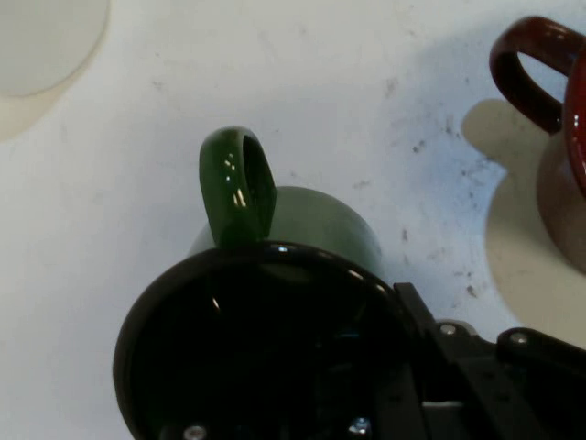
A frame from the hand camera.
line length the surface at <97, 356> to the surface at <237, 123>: 135 mm.
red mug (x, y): <553, 129>
